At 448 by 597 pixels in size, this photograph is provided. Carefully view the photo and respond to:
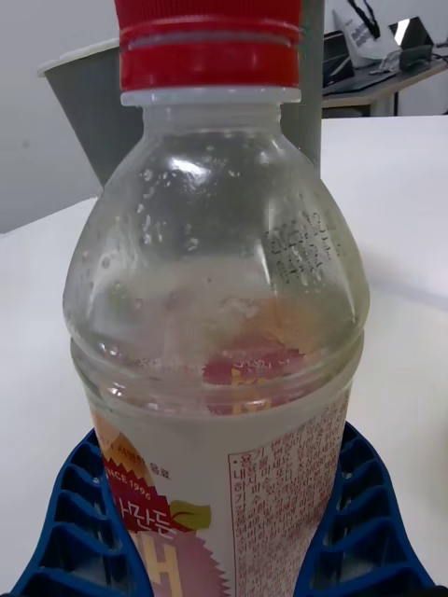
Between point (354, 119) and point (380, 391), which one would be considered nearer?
point (380, 391)

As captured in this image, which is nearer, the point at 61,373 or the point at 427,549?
the point at 427,549

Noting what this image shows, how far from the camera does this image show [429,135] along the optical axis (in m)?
0.66

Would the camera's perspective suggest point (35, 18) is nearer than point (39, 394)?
No

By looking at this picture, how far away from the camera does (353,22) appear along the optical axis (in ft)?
6.51

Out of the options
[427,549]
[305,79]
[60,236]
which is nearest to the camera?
[427,549]

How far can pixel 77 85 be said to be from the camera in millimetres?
201

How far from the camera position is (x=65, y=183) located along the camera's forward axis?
40.48 inches

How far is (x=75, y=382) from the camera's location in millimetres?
325

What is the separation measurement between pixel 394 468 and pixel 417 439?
0.084 feet

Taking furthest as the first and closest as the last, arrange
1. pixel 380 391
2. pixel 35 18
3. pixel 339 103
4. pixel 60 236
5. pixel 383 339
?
pixel 339 103 > pixel 35 18 > pixel 60 236 > pixel 383 339 > pixel 380 391

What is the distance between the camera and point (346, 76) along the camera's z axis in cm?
194.6

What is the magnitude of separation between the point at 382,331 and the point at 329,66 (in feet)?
6.88

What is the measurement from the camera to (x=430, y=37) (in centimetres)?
209.4

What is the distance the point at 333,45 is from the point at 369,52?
237mm

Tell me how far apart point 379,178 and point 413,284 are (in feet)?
0.94

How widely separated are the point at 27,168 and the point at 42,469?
3.127ft

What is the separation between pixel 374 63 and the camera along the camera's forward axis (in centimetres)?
202.8

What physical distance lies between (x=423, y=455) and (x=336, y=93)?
1.81 m

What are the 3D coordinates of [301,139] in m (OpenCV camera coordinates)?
(0.054, -0.108, 0.243)

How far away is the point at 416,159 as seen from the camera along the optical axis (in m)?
0.58

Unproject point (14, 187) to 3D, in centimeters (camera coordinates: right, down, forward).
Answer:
(-55.8, -30.8, 98.5)

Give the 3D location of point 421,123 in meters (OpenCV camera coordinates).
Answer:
(0.408, -0.360, 0.734)
